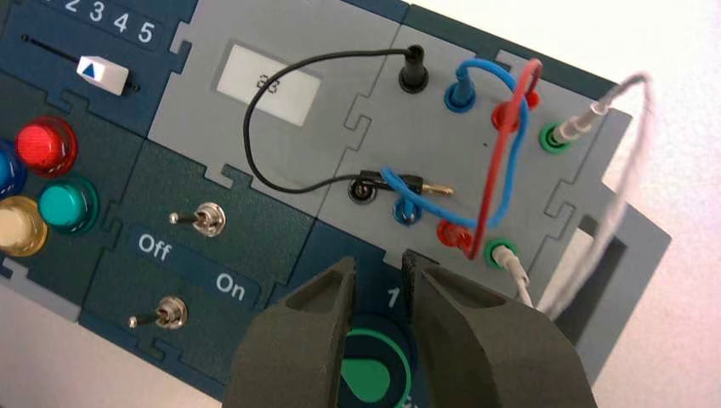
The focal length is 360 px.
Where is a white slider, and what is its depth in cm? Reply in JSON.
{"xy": [102, 72], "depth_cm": 17.3}
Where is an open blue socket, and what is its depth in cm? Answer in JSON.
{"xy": [406, 213], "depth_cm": 16.8}
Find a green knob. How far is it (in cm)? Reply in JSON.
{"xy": [366, 375], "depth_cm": 15.4}
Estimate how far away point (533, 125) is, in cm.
16.2
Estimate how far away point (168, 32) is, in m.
0.184
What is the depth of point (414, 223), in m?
0.170
